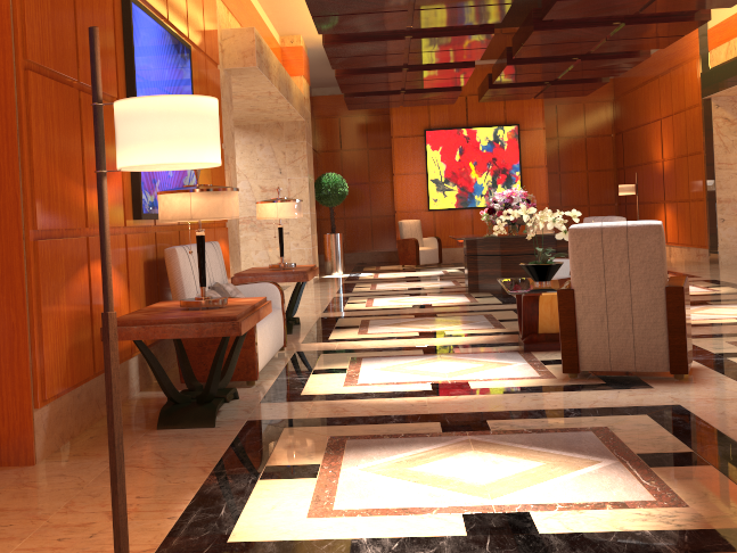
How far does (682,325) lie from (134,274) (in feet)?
11.1

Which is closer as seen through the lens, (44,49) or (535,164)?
(44,49)

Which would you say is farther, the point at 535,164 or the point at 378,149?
the point at 378,149

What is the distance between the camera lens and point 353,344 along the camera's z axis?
858cm

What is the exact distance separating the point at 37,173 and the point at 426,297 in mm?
8700

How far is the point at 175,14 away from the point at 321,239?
15.8 meters

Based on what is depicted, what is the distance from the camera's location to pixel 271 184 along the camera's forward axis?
1685cm

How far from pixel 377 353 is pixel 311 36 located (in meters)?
10.2

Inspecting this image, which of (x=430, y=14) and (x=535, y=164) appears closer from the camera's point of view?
(x=430, y=14)

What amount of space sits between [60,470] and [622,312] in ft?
11.2

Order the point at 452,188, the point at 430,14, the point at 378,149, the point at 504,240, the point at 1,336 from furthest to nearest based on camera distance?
the point at 378,149 → the point at 452,188 → the point at 504,240 → the point at 430,14 → the point at 1,336

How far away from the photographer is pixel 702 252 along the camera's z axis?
57.9 ft

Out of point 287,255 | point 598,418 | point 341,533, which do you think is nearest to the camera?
point 341,533

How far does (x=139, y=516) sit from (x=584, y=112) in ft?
69.2

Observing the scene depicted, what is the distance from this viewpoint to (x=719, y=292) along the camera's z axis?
38.5 ft

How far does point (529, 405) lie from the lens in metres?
5.58

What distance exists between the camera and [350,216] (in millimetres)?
23735

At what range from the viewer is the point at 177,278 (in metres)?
6.62

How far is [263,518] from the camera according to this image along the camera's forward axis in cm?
368

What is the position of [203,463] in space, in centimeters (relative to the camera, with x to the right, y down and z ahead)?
(-74, 84, 454)

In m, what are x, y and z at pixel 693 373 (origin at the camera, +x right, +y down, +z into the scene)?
(2.00, 0.60, 6.37)

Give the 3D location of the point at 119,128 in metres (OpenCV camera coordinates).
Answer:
(-0.70, -0.42, 2.79)

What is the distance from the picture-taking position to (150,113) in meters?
2.73
